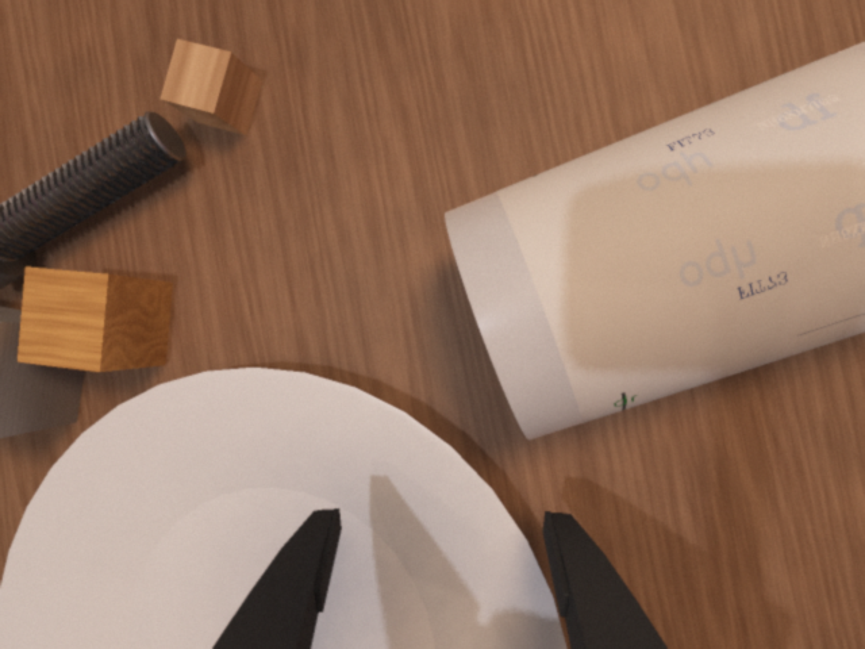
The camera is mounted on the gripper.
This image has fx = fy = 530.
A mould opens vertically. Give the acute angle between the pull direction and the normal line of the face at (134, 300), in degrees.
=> 90
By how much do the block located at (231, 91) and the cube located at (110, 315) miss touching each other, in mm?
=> 64
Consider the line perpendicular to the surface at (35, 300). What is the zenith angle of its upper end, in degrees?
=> 0
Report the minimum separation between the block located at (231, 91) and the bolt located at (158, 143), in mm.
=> 6
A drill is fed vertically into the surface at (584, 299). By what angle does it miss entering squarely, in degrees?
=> 5
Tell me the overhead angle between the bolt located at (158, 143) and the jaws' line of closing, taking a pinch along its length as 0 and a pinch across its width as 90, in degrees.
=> 27
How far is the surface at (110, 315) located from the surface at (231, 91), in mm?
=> 90
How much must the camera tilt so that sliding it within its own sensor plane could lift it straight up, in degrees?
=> 80
